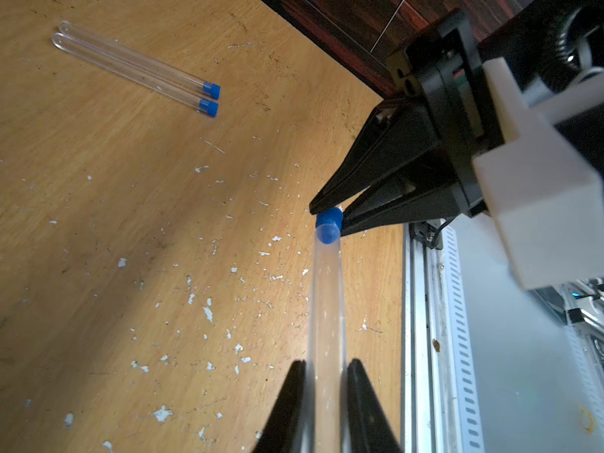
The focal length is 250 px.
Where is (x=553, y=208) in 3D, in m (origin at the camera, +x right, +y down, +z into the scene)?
(0.063, -0.004, 0.059)

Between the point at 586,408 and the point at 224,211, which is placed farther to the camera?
the point at 586,408

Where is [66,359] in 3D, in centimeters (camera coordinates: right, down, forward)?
(-16.2, 8.6, 19.0)

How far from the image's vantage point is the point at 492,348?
38.9 cm

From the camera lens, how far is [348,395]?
74mm

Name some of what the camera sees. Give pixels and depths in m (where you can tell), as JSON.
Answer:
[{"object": "aluminium rail", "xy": [434, 313], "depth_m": 0.368}, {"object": "clear test tube", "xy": [326, 306]}, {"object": "blue stopper", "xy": [210, 109], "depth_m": 0.335}]

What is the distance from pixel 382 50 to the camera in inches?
22.71

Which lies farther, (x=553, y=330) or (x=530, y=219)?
(x=553, y=330)

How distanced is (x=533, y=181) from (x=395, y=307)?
312mm

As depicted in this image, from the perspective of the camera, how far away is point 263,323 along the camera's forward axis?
0.842 ft

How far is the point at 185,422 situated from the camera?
200 mm

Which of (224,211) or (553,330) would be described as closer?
(224,211)

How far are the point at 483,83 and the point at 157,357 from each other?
26.8 cm

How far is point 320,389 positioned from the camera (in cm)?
8.3

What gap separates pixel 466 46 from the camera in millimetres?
104

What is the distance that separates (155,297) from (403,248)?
34.1cm

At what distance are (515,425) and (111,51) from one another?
700mm

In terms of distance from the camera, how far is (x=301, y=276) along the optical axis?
297 mm
